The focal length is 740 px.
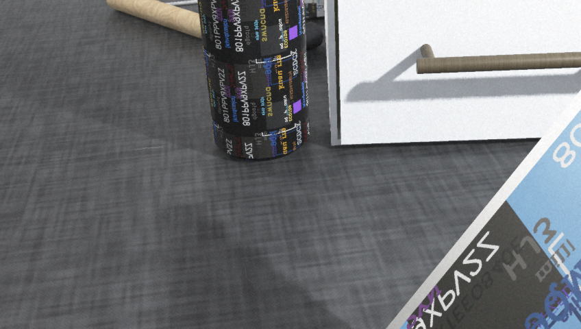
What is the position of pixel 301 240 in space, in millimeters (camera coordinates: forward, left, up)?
(486, -7, -50)

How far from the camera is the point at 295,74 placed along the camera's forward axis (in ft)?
1.799

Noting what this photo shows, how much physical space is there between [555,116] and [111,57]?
1.474 feet

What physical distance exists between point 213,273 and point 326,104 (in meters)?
0.241

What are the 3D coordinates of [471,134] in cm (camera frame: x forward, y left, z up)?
(57.1, -13.9, 2.3)

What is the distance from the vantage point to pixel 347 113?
56.4 cm

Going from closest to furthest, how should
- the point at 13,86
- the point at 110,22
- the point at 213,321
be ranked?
the point at 213,321 < the point at 13,86 < the point at 110,22

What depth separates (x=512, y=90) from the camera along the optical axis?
0.551 m

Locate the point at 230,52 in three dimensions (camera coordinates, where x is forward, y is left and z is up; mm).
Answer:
(527, 43, 80)

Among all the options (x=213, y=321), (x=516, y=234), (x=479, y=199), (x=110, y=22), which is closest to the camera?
(x=516, y=234)

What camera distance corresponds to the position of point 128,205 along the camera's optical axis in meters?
0.533

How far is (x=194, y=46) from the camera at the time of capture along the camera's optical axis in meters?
0.790

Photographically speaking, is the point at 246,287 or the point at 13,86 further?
the point at 13,86

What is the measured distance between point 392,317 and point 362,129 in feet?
0.619

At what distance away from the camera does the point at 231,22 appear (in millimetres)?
515

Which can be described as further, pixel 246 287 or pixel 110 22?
pixel 110 22

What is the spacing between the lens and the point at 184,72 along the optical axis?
73.2 cm

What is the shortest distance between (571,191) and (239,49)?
0.911ft

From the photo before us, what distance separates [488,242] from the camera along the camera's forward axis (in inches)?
13.57

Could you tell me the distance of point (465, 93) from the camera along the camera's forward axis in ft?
1.815

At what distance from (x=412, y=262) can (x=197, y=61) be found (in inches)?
14.91

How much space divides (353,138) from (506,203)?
239mm
